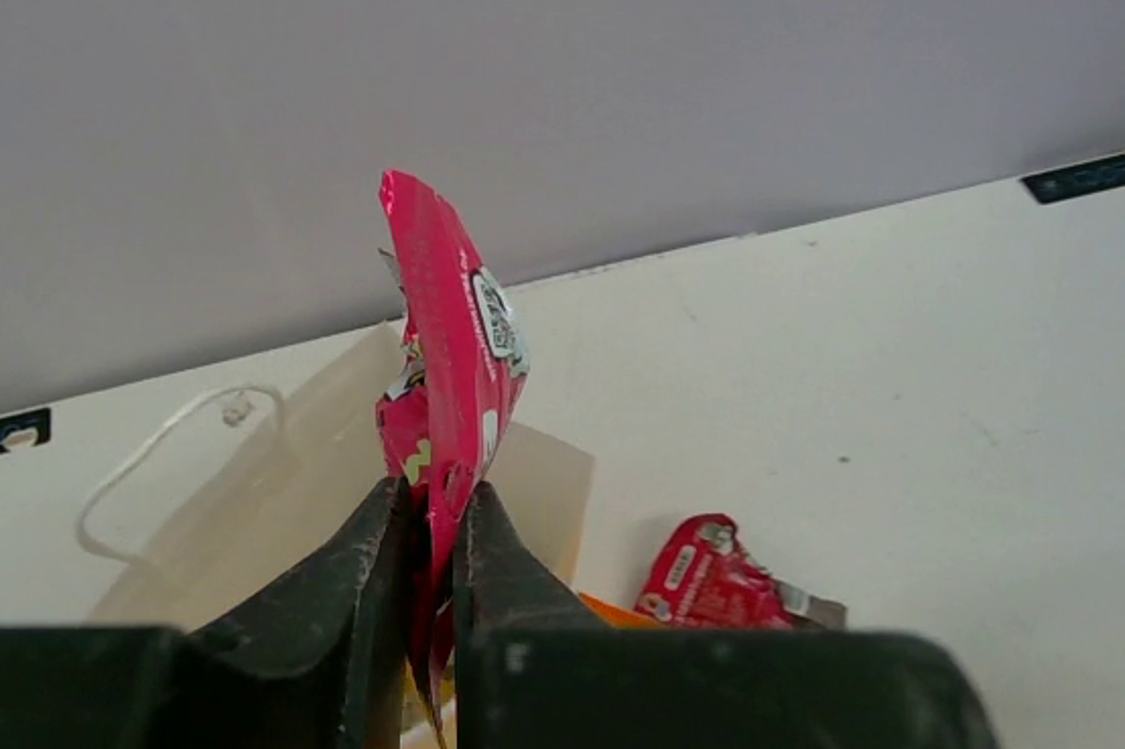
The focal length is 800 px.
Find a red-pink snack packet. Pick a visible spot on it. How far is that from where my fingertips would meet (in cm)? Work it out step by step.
Where the fingertips would meet: at (437, 499), depth ≈ 14.9 cm
Red-pink snack packet: at (447, 411), depth ≈ 12.0 cm
Ahead = object depth − fingertip depth = 12.0 − 14.9 = -2.9 cm
Right of the fingertips ≈ 0.3 cm
Down from the fingertips ≈ -1.7 cm
Total distance = √(ahead² + right² + down²) = √((-2.9)² + 0.3² + (-1.7)²) = 3.4 cm
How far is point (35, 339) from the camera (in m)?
0.605
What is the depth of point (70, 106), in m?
0.449
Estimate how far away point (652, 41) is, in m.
0.508
